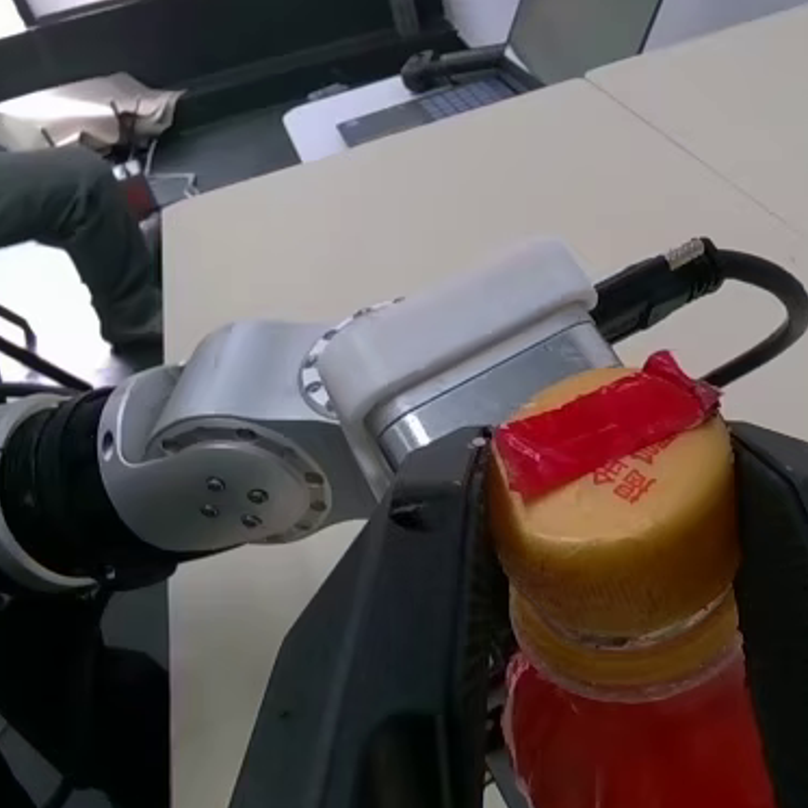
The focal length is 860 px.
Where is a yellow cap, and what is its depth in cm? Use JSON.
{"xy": [620, 553], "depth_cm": 8.4}
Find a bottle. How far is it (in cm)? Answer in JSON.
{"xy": [629, 726], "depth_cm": 10.6}
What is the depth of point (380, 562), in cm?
7.1
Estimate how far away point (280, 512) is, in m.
0.23
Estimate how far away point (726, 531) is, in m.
0.09
